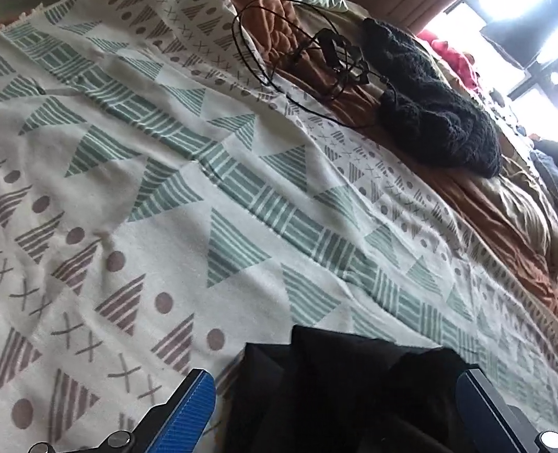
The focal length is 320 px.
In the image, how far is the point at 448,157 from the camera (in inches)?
23.72

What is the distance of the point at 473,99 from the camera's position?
3.715 feet

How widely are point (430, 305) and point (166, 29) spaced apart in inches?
21.97

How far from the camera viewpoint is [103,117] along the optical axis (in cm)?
27.8

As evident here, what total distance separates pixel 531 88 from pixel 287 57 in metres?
2.07

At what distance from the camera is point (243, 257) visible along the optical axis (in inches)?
10.58

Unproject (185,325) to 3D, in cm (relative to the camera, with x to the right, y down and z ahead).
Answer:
(-6.5, 6.5, 20.4)

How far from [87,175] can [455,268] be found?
52.5 cm

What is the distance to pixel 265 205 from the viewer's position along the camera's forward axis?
1.064 feet

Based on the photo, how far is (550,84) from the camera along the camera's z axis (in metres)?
1.43

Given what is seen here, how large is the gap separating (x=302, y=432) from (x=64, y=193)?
0.811 feet

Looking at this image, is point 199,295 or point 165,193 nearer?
point 199,295

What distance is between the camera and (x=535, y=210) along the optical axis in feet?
2.59

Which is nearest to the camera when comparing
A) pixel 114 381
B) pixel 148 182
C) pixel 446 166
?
pixel 114 381

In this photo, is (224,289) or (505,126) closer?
(224,289)

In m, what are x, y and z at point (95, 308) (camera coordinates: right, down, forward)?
(-0.118, 0.046, 0.175)

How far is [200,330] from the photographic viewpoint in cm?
20.7

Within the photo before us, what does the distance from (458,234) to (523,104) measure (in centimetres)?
197.0

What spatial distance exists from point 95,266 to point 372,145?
487 mm

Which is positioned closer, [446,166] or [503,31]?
[446,166]

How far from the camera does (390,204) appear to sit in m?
0.47

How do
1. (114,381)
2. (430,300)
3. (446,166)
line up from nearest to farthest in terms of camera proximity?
(114,381)
(430,300)
(446,166)

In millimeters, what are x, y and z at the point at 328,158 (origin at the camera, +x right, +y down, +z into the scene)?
(67, -96, 441)
